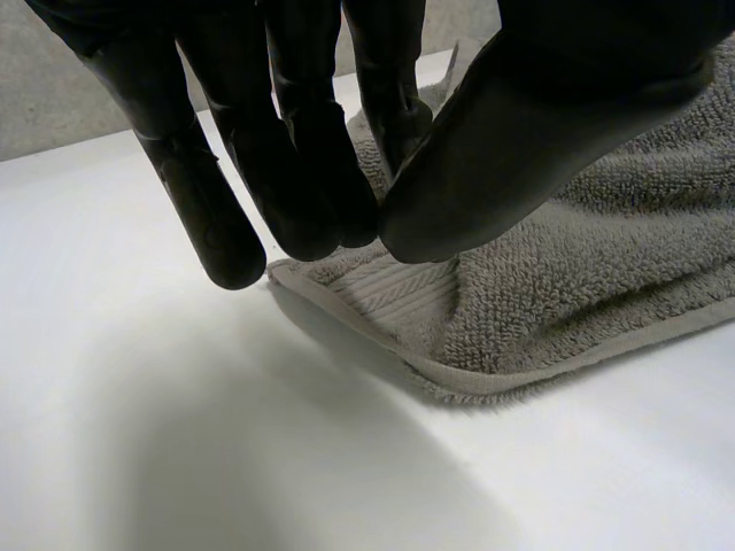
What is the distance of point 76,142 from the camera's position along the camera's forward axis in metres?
0.59

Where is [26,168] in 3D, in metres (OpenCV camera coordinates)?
(-0.399, -0.130, 0.522)

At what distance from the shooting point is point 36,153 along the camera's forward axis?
57.6 centimetres

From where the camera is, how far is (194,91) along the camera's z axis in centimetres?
66.4

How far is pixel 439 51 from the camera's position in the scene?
0.92 metres

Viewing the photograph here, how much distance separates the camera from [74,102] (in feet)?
1.91

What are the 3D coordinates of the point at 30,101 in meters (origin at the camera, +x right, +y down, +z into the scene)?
(-0.421, -0.221, 0.556)

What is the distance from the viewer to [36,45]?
21.27 inches

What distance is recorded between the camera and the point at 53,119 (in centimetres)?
57.7

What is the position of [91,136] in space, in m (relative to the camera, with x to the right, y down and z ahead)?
(-0.376, -0.195, 0.607)

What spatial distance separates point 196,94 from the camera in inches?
26.25

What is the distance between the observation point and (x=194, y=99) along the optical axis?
669mm
